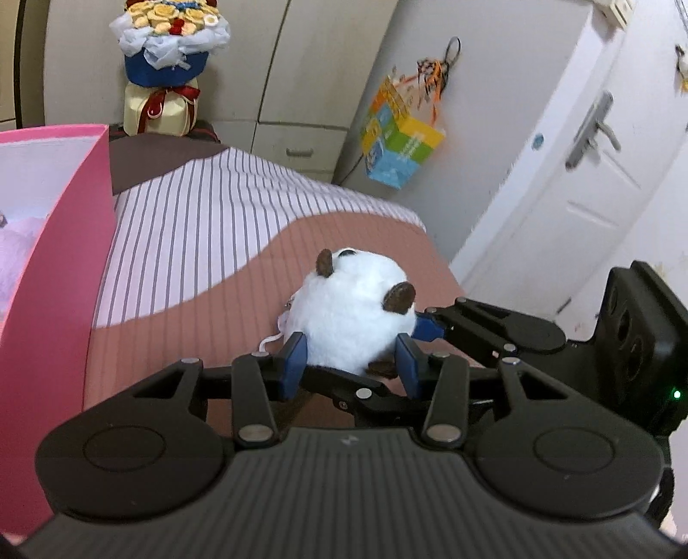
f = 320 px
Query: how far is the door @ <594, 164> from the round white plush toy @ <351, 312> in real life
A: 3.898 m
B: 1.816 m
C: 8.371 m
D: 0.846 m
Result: D: 0.846 m
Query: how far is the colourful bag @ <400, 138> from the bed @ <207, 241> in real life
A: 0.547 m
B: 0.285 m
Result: A: 0.547 m
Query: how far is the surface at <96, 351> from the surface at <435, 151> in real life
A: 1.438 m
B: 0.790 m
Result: B: 0.790 m
